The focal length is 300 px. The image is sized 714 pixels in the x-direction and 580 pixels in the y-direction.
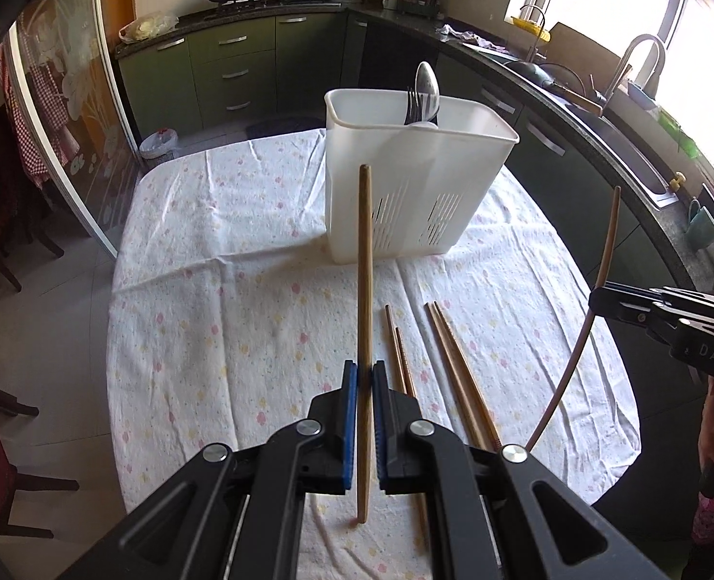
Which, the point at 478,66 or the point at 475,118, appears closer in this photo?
the point at 475,118

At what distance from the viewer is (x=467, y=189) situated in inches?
8.88

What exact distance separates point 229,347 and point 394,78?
125.7cm

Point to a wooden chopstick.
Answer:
[365,281]

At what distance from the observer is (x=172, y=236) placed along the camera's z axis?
0.974 feet

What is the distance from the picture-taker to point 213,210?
12.51 inches

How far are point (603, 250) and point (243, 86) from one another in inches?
71.81

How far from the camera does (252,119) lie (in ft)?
5.103

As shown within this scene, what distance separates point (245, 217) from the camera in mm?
317

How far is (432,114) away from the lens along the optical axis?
20.5 centimetres

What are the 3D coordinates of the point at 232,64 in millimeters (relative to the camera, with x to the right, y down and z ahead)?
(-685, -1238, 1171)

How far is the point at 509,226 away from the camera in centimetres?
34.6

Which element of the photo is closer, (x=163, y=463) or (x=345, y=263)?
(x=163, y=463)

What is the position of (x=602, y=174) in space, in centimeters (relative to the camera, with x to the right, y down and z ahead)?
(51.0, -24.6, 42.6)

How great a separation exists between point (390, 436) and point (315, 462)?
0.022 m

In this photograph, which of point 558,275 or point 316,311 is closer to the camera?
point 316,311

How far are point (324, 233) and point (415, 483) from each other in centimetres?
27.7

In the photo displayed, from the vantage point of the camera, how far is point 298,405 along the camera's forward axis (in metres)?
0.226
